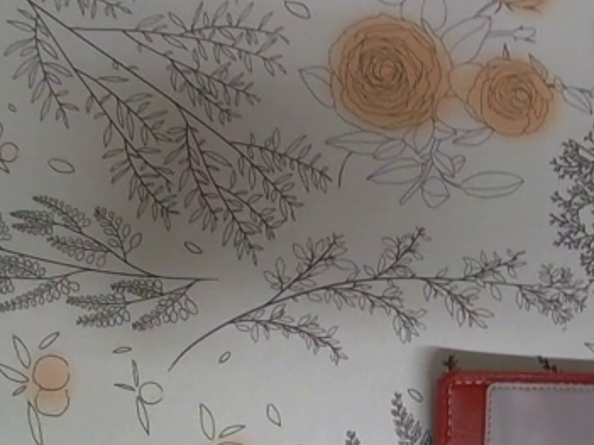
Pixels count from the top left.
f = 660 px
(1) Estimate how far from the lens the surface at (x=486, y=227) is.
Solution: about 21.0 cm
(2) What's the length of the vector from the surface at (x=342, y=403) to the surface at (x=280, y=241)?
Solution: about 5.2 cm
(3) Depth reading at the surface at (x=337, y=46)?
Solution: about 21.4 cm
